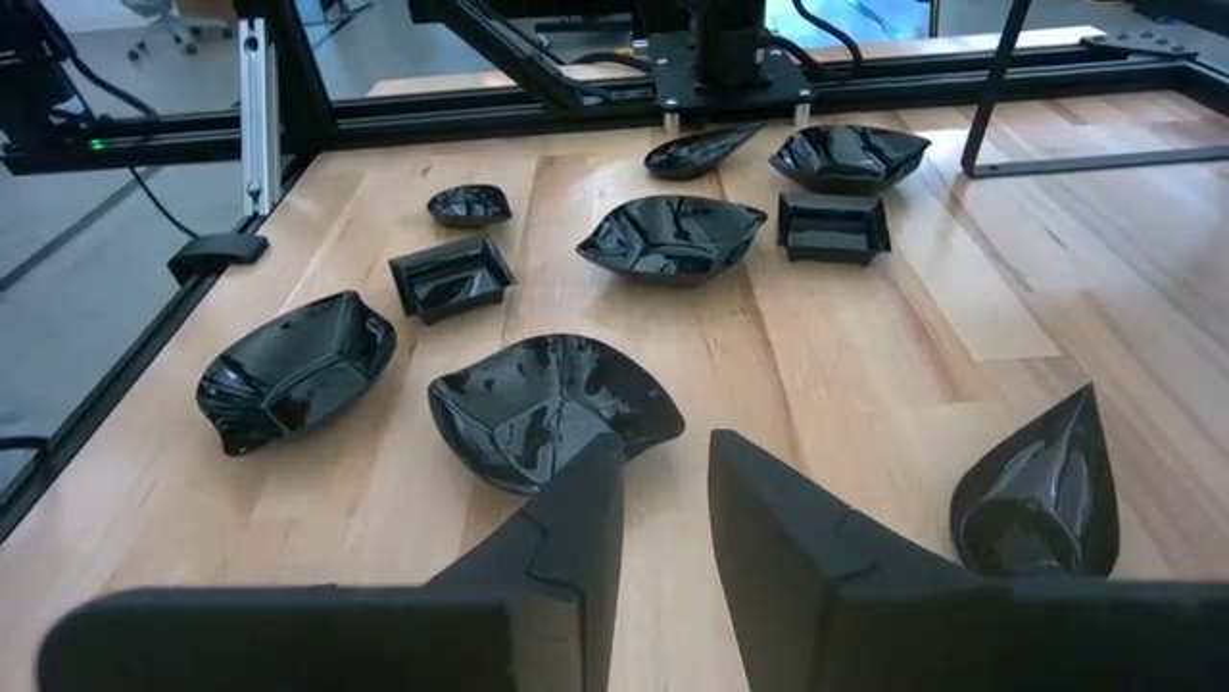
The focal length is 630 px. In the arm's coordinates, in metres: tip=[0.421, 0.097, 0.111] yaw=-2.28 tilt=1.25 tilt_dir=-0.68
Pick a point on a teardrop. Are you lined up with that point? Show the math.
Teardrop: at (1039, 489)
Going straight down, the gripper lands: below the picture
Offset right in the picture ≈ 0.139 m
Offset up in the picture ≈ 0.072 m
Picture right, in the arm's axes = (cos(yaw), sin(yaw)) = (cos(-2.28), sin(-2.28)) = (-0.651, -0.759)
Picture up, in the arm's axes = (-sin(yaw), cos(yaw)) = (0.759, -0.651)
Move = offset right * picture right + offset up * picture up = 0.139 * (-0.651, -0.759) + 0.072 * (0.759, -0.651) = (-0.036, -0.152) m
Target = tip + move = (0.421, 0.097) + (-0.036, -0.152) = (0.385, -0.055) m
Distance to move = sqrt((-0.036)^2 + (-0.152)^2) = 0.156 m
Lined up (within 0.02 m)? 0.156 >= 0.02, so no
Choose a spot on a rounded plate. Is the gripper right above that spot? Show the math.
Rounded plate: at (548, 402)
Going straight down, the gripper lands: below the picture
Offset right in the picture ≈ -0.045 m
Offset up in the picture ≈ 0.121 m
Picture right, in the arm's axes = (cos(yaw), sin(yaw)) = (cos(-2.28), sin(-2.28)) = (-0.651, -0.759)
Picture up, in the arm's axes = (-sin(yaw), cos(yaw)) = (0.759, -0.651)
Move = offset right * picture right + offset up * picture up = -0.045 * (-0.651, -0.759) + 0.121 * (0.759, -0.651) = (0.121, -0.045) m
Target = tip + move = (0.421, 0.097) + (0.121, -0.045) = (0.542, 0.052) m
Distance to move = sqrt(0.121^2 + (-0.045)^2) = 0.129 m
Lined up (within 0.02 m)? 0.129 >= 0.02, so no
